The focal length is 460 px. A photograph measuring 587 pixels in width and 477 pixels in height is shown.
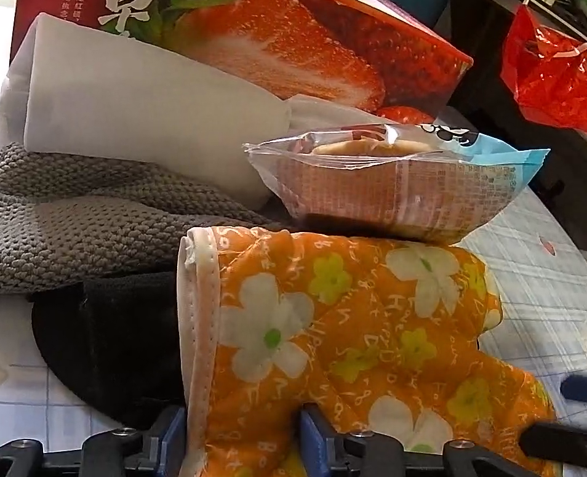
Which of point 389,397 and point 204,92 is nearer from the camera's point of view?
point 389,397

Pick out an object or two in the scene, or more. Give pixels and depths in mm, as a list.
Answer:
- white folded cloth (138, 99): 189 mm
- snack packet (390, 185): 173 mm
- orange floral oven mitt (347, 339): 167 mm
- red strawberry box (248, 13): 242 mm
- red plastic bag (556, 74): 459 mm
- grey knit cloth (64, 234): 162 mm

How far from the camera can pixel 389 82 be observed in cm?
30.8

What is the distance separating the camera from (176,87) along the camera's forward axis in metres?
0.207

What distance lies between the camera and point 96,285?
147 millimetres

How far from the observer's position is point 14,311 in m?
0.159

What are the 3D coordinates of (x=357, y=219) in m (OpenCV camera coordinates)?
(0.026, -0.008, 0.183)

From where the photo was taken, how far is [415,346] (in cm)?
18.3

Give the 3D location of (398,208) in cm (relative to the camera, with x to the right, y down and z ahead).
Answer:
(4.2, -1.2, 18.1)

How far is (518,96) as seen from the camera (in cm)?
49.3

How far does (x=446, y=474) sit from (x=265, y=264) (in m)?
0.088

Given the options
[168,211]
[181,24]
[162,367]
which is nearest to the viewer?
[162,367]

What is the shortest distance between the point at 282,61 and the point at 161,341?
19.1 cm

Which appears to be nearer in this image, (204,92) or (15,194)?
(15,194)

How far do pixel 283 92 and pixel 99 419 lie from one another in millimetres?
222

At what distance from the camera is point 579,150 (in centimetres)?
85.3

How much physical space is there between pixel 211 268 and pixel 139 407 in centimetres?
5.9

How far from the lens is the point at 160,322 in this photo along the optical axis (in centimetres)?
15.5
